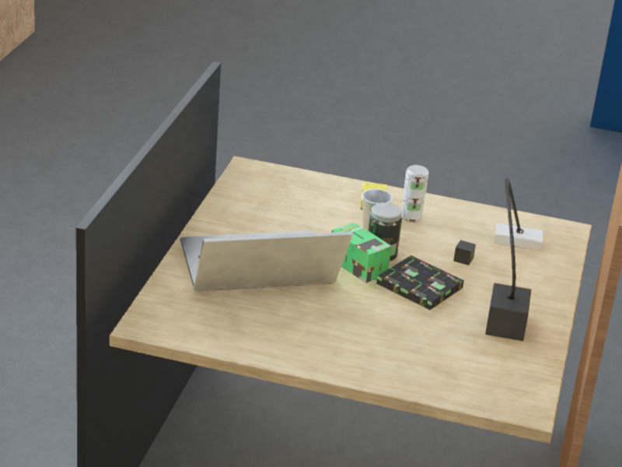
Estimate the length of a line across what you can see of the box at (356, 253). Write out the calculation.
Actual size ≈ 9.9 cm
Opposite edges: (346, 269), (370, 233)
Size in the image = √((370 − 346)² + (269 − 233)²) = 43 px
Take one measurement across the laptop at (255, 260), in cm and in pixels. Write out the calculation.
Actual size ≈ 36.7 cm
Opposite edges: (187, 264), (344, 256)
Size in the image = √((344 − 187)² + (264 − 256)²) = 157 px
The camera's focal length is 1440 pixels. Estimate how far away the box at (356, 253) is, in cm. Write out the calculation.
Depth = focal length × actual size / size in the image = 1440 × 9.9 / 43 = 331.5 cm
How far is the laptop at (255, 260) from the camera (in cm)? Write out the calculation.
Depth = focal length × actual size / size in the image = 1440 × 36.7 / 157 = 336.6 cm
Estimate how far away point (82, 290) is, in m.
2.956
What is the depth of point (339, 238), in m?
3.079
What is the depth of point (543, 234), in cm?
345.8
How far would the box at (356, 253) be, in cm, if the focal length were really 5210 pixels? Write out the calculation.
Depth = focal length × actual size / size in the image = 5210 × 9.9 / 43 = 1199.5 cm
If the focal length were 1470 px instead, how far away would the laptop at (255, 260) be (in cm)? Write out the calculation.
Depth = focal length × actual size / size in the image = 1470 × 36.7 / 157 = 343.6 cm
